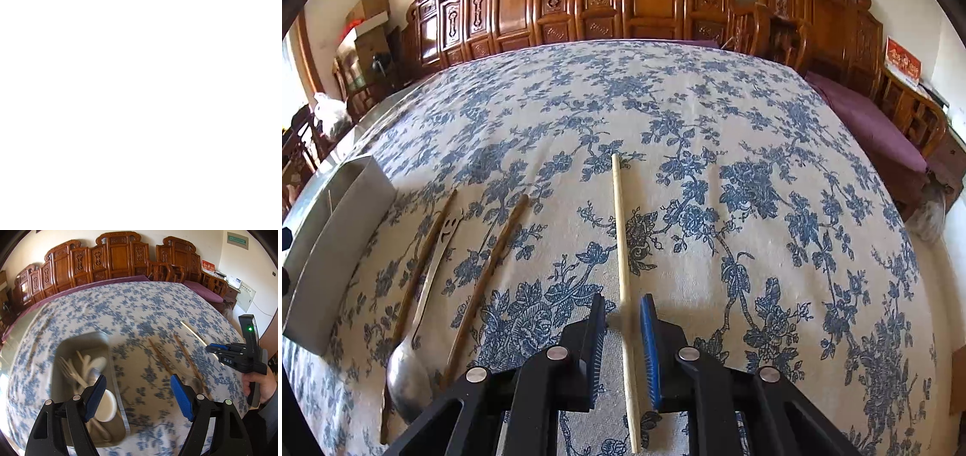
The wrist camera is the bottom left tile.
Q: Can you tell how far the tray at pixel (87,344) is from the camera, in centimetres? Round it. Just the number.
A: 23
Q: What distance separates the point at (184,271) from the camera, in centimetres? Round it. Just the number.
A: 64
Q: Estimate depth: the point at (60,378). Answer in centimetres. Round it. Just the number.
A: 17
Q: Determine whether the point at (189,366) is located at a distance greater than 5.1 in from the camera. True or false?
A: True.
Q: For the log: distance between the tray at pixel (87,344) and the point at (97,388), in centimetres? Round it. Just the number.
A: 17
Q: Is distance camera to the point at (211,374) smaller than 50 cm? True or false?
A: True.
